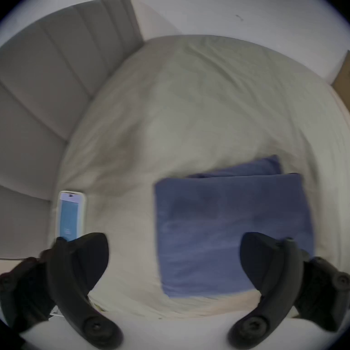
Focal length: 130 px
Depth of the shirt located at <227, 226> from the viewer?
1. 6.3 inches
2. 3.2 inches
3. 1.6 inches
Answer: 1
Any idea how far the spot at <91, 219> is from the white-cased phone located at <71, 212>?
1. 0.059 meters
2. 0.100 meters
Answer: 1
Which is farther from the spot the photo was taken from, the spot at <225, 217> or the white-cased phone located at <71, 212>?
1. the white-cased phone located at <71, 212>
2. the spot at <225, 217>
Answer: 1
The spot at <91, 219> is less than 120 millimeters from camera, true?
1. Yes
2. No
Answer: 2
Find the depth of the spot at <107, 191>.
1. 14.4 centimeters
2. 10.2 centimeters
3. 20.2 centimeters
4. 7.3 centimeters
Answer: 3
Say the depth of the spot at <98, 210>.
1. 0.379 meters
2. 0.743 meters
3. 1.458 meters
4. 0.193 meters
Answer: 4
